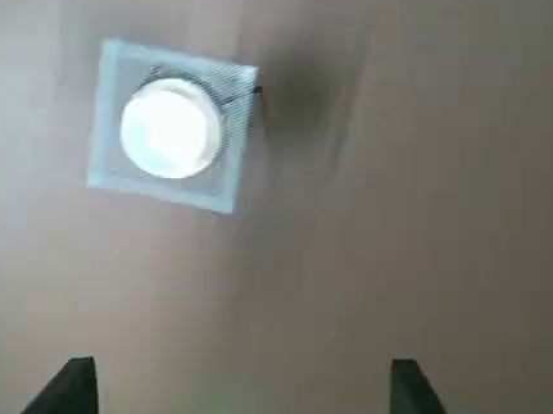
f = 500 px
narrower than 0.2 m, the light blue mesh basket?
yes
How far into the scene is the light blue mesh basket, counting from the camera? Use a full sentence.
Relative to the camera, the light blue mesh basket sits at a depth of 0.406 m.
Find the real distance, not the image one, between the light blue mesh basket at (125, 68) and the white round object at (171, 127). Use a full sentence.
distance from the light blue mesh basket at (125, 68) to the white round object at (171, 127) is roughly 0.064 m
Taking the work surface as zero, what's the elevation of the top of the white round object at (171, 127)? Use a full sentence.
Measured up from the work surface, the highest point of the white round object at (171, 127) is at 0.150 m.
